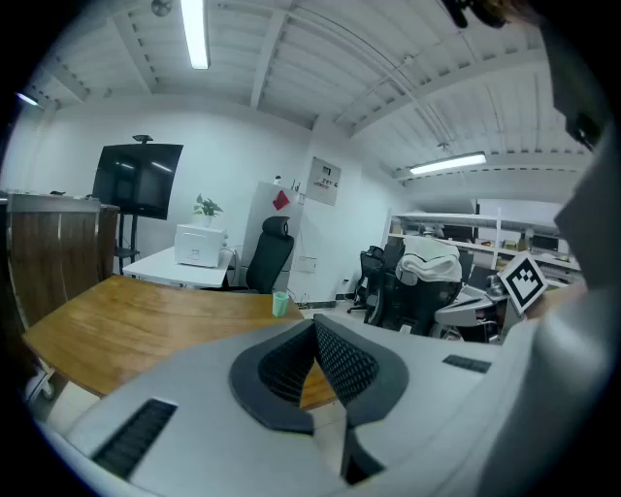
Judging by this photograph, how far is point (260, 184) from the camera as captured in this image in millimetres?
1290

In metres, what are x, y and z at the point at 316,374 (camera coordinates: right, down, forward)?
(0.006, 0.370, 0.349)

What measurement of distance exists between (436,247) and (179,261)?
59.91 inches

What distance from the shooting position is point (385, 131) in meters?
1.879

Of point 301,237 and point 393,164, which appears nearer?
point 301,237

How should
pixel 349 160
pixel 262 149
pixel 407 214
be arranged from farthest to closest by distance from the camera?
pixel 407 214, pixel 349 160, pixel 262 149

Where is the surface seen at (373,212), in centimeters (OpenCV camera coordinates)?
(114.6, -68.9, 274.0)

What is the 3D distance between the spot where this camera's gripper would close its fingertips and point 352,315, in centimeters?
241.4

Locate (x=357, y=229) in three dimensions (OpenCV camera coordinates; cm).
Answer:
(76.8, -31.4, 257.3)

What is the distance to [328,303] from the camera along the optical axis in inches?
92.37

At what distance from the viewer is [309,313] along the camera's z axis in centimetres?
205.9

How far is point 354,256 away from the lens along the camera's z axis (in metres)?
2.629

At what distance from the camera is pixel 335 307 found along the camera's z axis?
2.397 metres

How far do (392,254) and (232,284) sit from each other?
2626 mm

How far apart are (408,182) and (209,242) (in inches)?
166.17

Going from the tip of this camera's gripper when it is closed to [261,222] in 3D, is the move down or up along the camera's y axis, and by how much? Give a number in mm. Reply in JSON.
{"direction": "up", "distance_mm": 287}

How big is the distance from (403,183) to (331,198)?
244.8cm

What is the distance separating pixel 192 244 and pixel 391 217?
3368 millimetres

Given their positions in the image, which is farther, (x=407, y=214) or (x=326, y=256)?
(x=407, y=214)

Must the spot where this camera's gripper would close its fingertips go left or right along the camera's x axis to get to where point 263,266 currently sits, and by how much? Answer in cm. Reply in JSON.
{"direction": "left", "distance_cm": 42.3}

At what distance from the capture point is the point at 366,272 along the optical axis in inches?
85.62

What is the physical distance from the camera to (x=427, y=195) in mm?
2871

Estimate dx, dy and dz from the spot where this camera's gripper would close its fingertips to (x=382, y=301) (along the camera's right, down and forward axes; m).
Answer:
(0.463, 0.325, 0.823)

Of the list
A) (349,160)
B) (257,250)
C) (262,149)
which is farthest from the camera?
(349,160)

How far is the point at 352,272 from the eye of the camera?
2.675m

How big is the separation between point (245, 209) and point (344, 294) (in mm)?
2213

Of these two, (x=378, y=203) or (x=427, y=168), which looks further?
(x=378, y=203)
